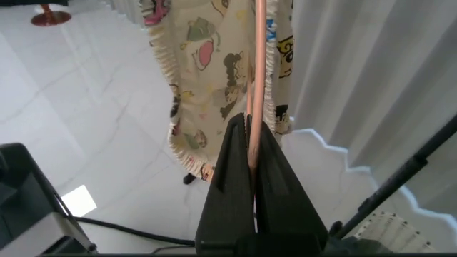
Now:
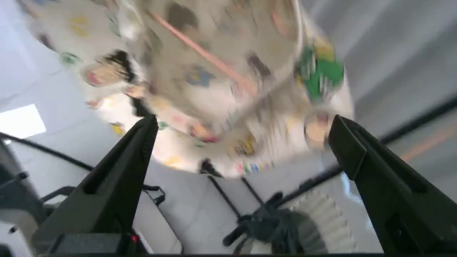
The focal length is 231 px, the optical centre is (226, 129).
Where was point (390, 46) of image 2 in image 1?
[406, 46]
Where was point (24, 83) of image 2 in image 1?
[75, 166]
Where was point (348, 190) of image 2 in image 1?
[415, 204]
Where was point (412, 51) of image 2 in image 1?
[431, 44]
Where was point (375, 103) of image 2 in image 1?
[412, 103]
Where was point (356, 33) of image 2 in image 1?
[366, 43]
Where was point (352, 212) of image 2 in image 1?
[431, 229]
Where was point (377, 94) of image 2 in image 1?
[410, 94]
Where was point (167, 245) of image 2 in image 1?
out of view
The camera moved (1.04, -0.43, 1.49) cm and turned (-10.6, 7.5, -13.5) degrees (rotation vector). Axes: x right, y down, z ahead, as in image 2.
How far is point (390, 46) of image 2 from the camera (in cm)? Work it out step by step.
In image 1: (406, 46)
Lens distortion: small
With the camera's turn undone = (406, 46) rotated by (10.6, -7.5, 13.5) degrees = (390, 46)
Disparity in x = 390 - 390 = 0 px, too small to triangulate
Depth by eye: about 92.3 cm
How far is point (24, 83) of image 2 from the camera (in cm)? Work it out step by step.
In image 1: (75, 166)
Lens distortion: small
With the camera's turn undone = (75, 166) rotated by (10.6, -7.5, 13.5) degrees = (27, 81)
Disparity in x = 27 - 24 = 3 px, too small to triangulate
Depth by eye: about 115.8 cm
